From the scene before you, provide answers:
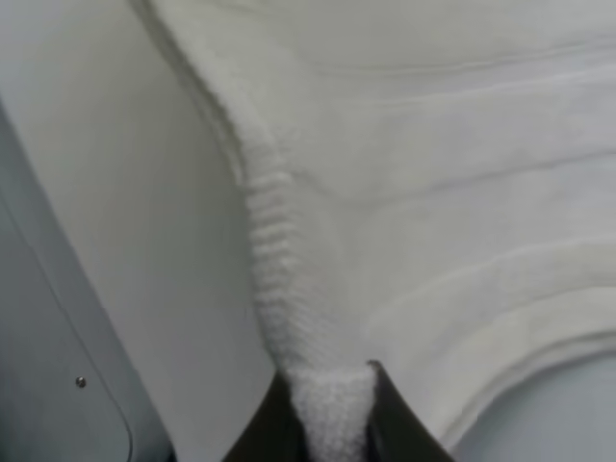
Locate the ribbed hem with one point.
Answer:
(274, 232)

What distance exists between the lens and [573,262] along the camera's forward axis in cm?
22.9

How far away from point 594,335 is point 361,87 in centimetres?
13.0

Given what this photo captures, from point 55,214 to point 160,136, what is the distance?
5.2 cm

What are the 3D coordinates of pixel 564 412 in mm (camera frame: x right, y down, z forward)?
(99, 70, 231)

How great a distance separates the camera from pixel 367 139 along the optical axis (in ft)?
0.715

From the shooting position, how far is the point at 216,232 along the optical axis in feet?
0.752

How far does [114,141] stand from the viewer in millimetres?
225

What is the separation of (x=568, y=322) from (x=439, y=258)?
2.17 inches

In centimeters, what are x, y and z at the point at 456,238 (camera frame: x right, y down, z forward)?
(5.7, 0.2, 22.7)

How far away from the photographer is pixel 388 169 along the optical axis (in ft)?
0.721

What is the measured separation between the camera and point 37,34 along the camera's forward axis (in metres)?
0.221

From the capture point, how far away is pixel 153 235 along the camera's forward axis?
0.229 m

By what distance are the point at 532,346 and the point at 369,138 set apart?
0.338 ft

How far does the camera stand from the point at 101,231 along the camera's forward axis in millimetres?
231
